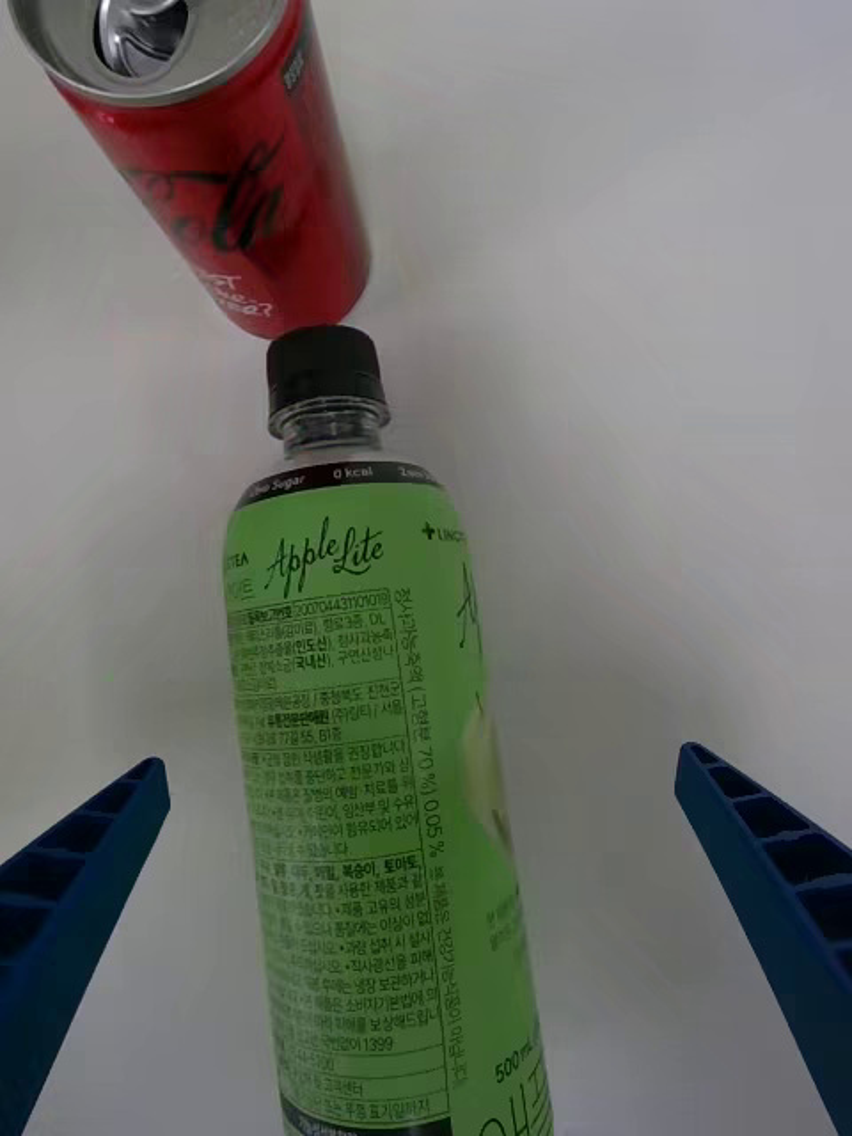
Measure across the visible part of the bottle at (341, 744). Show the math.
Real span ≈ 5.8 cm
Endpoints: (244, 758), (490, 723)
Span in pixels = sqrt((490 - 244)^2 + (758 - 723)^2) = 248 px
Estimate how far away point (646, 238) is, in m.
0.22
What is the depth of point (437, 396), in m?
0.22
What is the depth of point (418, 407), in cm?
21.9
